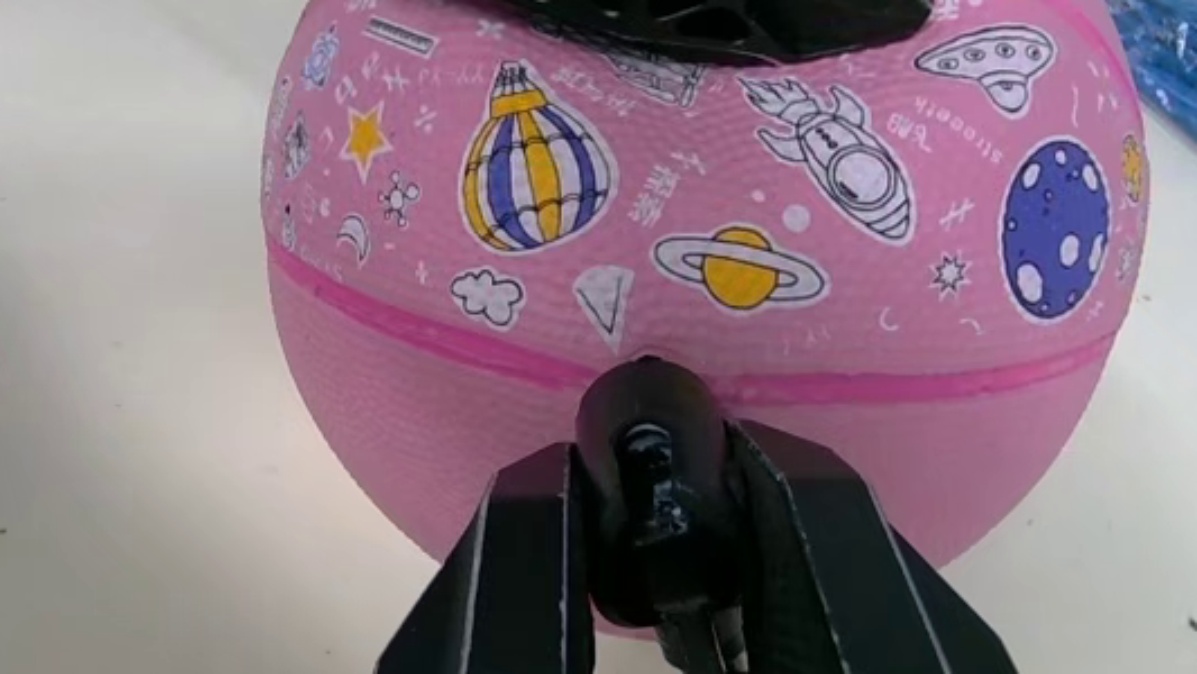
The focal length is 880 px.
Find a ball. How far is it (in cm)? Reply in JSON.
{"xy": [885, 243], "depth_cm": 10.6}
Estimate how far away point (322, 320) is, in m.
0.13
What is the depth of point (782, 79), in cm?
11.0
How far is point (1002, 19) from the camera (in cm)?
11.5
